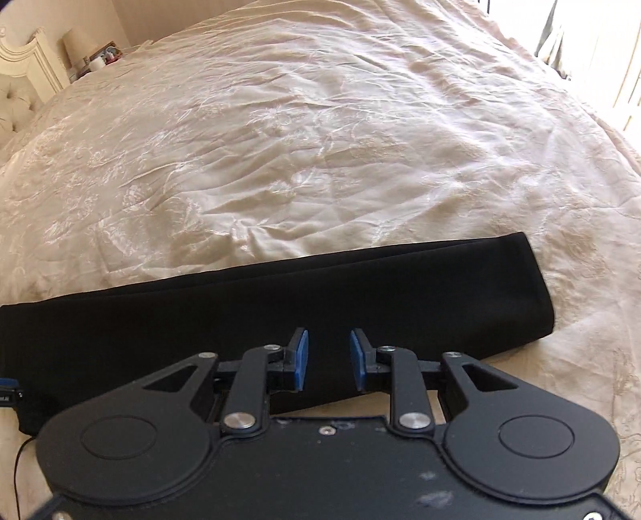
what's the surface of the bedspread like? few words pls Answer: wrinkled, with a woven floral-like pattern
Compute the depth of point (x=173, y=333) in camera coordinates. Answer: Roughly 24.2 centimetres from the viewpoint.
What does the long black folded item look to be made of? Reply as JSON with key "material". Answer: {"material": "fabric"}
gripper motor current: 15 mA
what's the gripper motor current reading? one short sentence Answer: The gripper motor current is 15 mA.
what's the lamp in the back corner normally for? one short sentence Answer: It's used to light up the room.
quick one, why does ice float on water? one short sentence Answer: Ice floats because it is less dense than liquid water.
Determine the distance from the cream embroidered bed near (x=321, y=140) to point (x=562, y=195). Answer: Best guess: 30.0 centimetres.
